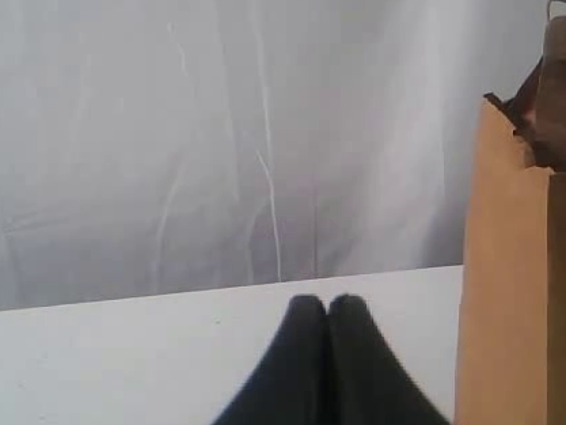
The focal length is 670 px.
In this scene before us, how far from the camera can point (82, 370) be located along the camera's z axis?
2.001ft

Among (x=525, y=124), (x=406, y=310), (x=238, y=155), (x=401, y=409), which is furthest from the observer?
(x=238, y=155)

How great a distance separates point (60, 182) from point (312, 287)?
30.6 centimetres

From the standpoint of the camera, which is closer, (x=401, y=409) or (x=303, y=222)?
(x=401, y=409)

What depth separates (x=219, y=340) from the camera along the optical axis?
0.644 meters

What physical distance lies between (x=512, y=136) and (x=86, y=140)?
1.909 feet

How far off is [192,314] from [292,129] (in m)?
0.235

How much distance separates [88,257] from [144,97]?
20.4 cm

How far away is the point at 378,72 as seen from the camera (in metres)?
0.749

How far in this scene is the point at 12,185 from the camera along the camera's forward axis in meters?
0.763

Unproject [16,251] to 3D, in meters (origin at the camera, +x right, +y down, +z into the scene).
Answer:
(-0.304, 0.044, 0.793)

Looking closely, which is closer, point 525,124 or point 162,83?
point 525,124

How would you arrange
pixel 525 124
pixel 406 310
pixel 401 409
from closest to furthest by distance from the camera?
pixel 401 409, pixel 525 124, pixel 406 310

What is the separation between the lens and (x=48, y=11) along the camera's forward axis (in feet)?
2.279

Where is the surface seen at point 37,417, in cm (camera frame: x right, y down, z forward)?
(-19.2, 15.9, 55.3)

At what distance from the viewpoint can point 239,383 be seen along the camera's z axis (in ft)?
1.896

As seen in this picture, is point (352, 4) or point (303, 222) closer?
point (352, 4)

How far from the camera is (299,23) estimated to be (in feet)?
2.367

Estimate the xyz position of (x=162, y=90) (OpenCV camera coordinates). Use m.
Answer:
(-0.133, -0.135, 0.737)

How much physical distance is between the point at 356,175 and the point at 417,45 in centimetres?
16.8

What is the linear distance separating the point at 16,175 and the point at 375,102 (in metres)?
0.409

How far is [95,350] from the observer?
0.637 meters

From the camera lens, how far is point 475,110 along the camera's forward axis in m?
0.774
